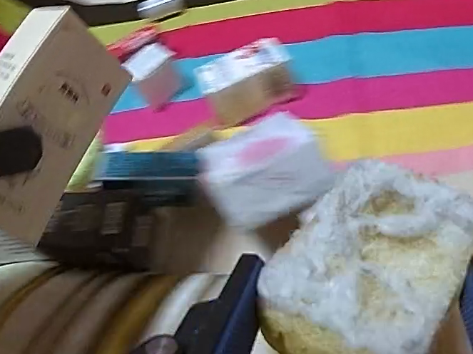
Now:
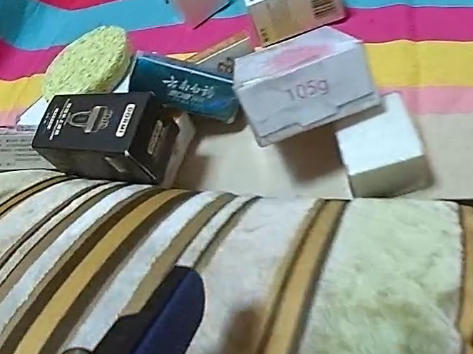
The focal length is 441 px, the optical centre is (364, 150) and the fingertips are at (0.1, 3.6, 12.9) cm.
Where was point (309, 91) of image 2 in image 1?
[278, 183]
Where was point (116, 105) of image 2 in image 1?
[100, 203]
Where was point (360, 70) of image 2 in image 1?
[319, 158]
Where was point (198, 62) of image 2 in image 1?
[168, 153]
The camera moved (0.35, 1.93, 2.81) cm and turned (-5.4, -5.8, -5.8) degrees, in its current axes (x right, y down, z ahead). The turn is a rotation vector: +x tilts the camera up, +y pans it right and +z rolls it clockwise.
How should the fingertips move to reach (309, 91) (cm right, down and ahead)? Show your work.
Match in image 1: (278, 183)
Lens distortion: small
With the camera's turn undone = (278, 183) rotated by (5.4, 5.8, 5.8) degrees = (323, 135)
Shift in y = 135 - 91 = 44 px
Pixels from centre = 135 - 150 = -15 px
Depth = (focal length * move down - pixels from centre * move ahead) / shift = (441 * 1.93 - (-15) * 2.81) / 44 = (851.13 - (-42.15)) / 44 = 893.28 / 44 = 20.3 cm
Right of the camera = (x - centre x) * depth / focal length = (309 - 364) * 20.3 / 441 = -2.5 cm
Down from the camera = (y - centre y) * depth / focal length = (91 - 150) * 20.3 / 441 = -2.7 cm
From the fingertips = (right, down, depth) - fingertips = (-2.5, -2.7, 20.3) - (0.1, 3.6, 12.9) = (-2.6, -6.3, 7.4) cm
Between the fingers? no
